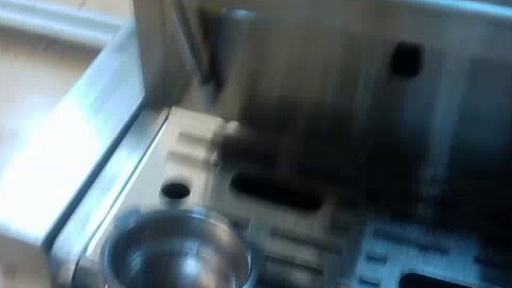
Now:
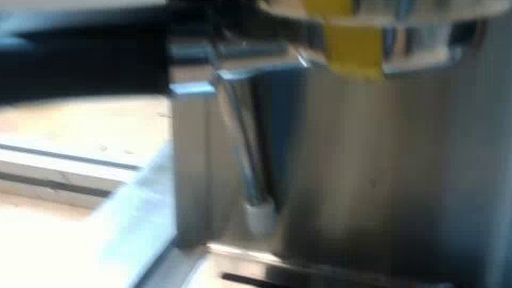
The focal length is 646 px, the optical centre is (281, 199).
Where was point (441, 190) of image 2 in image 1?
[338, 82]
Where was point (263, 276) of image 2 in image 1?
[211, 137]
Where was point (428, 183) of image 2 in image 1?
[329, 77]
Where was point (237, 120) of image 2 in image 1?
[186, 22]
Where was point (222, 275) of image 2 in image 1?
[179, 135]
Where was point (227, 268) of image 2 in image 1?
[183, 129]
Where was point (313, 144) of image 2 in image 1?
[244, 42]
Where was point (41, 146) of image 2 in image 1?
[30, 0]
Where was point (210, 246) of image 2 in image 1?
[172, 110]
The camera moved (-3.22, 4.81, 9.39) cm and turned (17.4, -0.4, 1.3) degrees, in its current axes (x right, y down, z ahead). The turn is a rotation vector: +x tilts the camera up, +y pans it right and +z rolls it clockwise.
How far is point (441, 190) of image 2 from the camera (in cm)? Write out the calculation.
In image 1: (338, 82)
Lens distortion: small
With the camera's turn undone = (338, 82) rotated by (-17.4, 0.4, -1.3) degrees = (342, 279)
Shift in x = 342 - 441 = -99 px
Pixels from centre = 342 - 281 = 61 px
Depth = (focal length * move right - pixels from centre * move ahead) / shift = (646 * (-3.22) - 61 * 9.39) / (-99) = (-2080.12 - 572.79) / (-99) = -2652.91 / (-99) = 26.8 cm
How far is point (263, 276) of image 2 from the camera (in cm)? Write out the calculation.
In image 1: (211, 137)
Lens distortion: small
With the camera's turn undone = (211, 137) rotated by (-17.4, 0.4, -1.3) degrees = (215, 337)
Shift in y = 337 - 276 = 61 px
Pixels from centre = 337 - 199 = 138 px
Depth = (focal length * move down - pixels from centre * move ahead) / shift = (646 * 4.81 - 138 * 9.39) / 61 = (3107.26 - 1295.82) / 61 = 1811.44 / 61 = 29.7 cm
